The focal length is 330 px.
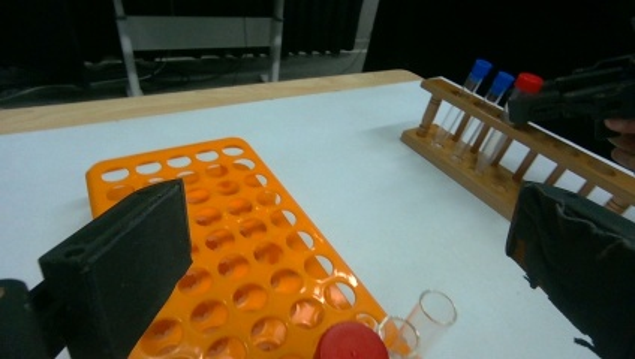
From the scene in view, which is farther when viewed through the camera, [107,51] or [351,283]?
[107,51]

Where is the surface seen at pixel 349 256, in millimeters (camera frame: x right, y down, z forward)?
(27, 63, 270)

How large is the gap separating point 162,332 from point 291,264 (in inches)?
2.96

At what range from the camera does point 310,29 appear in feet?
7.87

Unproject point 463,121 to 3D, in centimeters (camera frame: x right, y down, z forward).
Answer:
(18.6, -7.4, 41.3)

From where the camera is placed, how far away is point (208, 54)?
7.051ft

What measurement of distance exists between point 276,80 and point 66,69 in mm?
1005

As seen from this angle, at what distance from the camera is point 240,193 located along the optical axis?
23.8 cm

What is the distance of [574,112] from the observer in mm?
283

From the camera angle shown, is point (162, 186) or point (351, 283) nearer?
point (162, 186)

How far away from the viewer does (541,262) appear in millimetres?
74

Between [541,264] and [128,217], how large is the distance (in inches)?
3.60

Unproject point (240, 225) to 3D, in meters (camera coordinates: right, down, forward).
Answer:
(-0.051, 0.030, 0.215)

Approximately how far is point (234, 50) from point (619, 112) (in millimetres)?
2268

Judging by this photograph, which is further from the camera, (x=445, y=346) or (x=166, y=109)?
(x=166, y=109)

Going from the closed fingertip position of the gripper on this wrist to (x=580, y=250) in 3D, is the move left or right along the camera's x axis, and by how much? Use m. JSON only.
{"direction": "right", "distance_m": 0.043}

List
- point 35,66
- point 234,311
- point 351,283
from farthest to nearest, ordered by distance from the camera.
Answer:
1. point 35,66
2. point 351,283
3. point 234,311

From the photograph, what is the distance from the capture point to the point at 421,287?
0.843 feet

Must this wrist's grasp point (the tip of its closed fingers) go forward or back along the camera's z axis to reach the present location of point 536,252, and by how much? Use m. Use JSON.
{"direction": "back", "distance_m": 0.038}

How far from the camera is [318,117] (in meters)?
0.46

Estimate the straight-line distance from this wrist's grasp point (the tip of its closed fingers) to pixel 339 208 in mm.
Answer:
202

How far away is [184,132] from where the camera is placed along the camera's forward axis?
0.37 m

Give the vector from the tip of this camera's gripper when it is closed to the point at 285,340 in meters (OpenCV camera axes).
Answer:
(-0.026, 0.072, 0.047)

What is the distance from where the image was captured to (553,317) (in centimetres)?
25.3

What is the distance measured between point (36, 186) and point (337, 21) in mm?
2562

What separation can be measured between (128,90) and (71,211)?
1.64 metres

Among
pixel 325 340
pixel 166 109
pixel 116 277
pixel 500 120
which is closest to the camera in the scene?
pixel 116 277
